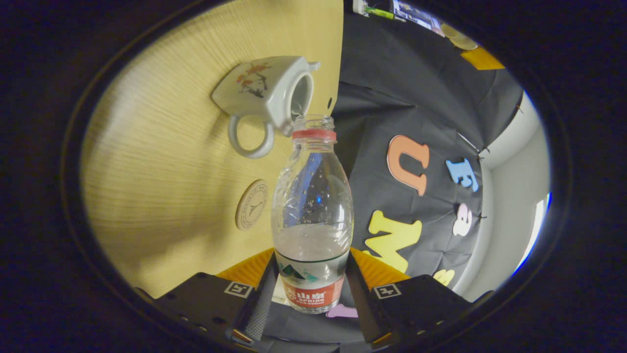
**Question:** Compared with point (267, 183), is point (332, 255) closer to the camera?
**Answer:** Yes.

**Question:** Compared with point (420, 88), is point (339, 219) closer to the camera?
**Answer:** Yes.

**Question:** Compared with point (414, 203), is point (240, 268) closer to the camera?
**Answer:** Yes.

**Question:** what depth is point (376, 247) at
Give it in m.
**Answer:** Approx. 0.620 m.

